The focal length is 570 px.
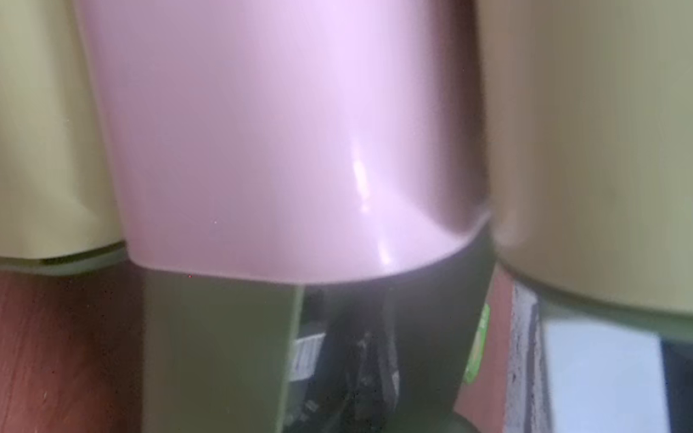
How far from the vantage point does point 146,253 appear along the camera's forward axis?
106mm

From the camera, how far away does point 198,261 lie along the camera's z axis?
0.10 meters

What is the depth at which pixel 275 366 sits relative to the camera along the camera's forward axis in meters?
0.10

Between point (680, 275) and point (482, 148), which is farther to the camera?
point (482, 148)

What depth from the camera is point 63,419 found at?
190mm

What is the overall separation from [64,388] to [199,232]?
13.4 centimetres

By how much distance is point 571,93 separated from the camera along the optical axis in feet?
0.23

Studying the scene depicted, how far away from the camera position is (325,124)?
0.09 m

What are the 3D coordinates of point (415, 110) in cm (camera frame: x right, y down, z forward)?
(0.9, -1.4, 8.7)

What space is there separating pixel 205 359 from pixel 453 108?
0.06 metres

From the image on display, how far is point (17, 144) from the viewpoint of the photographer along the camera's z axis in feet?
0.38

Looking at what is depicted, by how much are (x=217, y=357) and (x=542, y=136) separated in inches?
2.70

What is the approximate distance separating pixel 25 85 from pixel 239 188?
0.199ft

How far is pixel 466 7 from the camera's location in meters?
0.09

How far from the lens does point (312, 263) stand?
90mm

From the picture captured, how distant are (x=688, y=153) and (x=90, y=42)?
8.6 cm

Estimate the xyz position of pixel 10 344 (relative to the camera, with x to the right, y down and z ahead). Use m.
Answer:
(-0.112, 0.042, 0.172)

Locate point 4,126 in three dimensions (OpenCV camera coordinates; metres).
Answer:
(-0.077, -0.019, 0.114)
